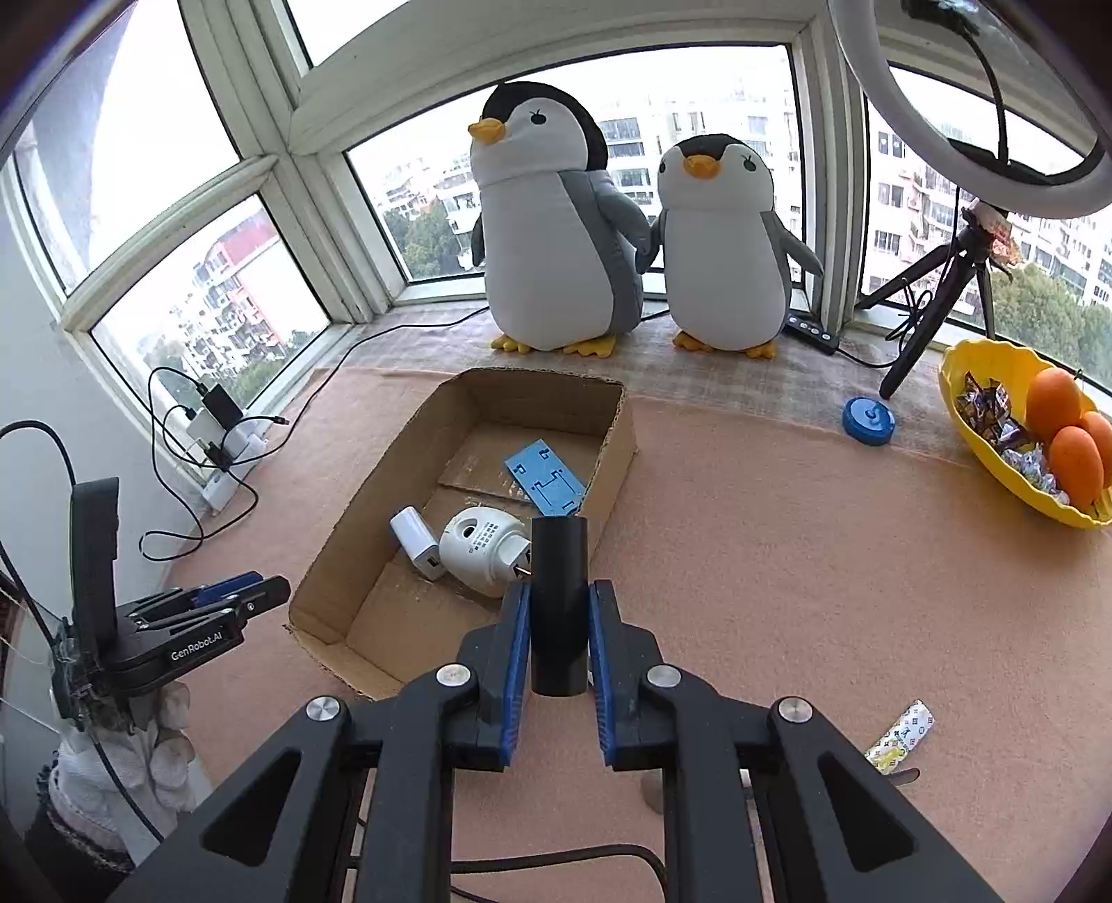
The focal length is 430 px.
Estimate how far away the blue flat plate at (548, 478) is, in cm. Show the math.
Physical size ≈ 3.9 cm
Opposite edges: (527, 498), (566, 465)
Apparent size = √((566 - 527)² + (498 - 465)²) = 51 px
Distance from the camera = focal length · physical size / apparent size = 430 · 3.9 / 51 = 32.9 cm
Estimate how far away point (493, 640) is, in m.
0.09
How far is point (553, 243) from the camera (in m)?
0.36
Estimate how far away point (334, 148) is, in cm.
44.0
